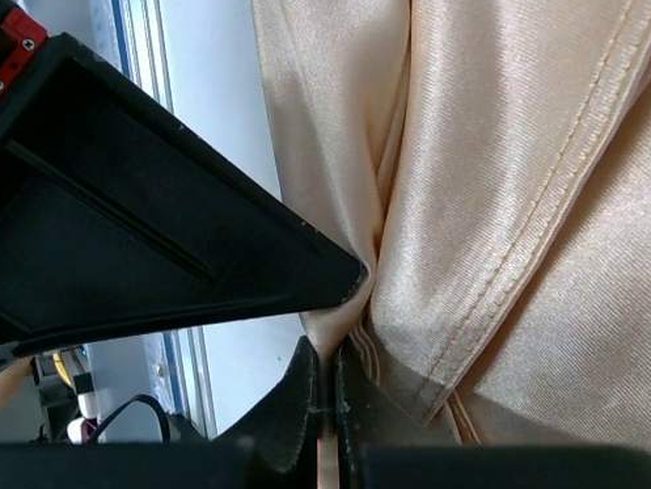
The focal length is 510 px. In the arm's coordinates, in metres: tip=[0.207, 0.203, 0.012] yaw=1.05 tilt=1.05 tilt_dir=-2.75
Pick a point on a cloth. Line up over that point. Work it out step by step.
Cloth: pixel (525, 140)
Spot straight below the gripper: (363, 343)
Error right in the picture ≈ 0.049 m
Error up in the picture ≈ 0.060 m
Picture right, in the arm's axes = (cos(yaw), sin(yaw)) = (cos(1.05), sin(1.05)) = (0.498, 0.867)
Picture up, in the arm's axes = (-sin(yaw), cos(yaw)) = (-0.867, 0.498)
Move = error right × picture right + error up × picture up = 0.049 × (0.498, 0.867) + 0.060 × (-0.867, 0.498) = (-0.028, 0.072) m
Target = tip + move = (0.207, 0.203) + (-0.028, 0.072) = (0.179, 0.275) m
Length of the move = √((-0.028)² + 0.072²) = 0.077 m
Lined up before the move (within 0.02 m)? 0.077 ≥ 0.02, so no
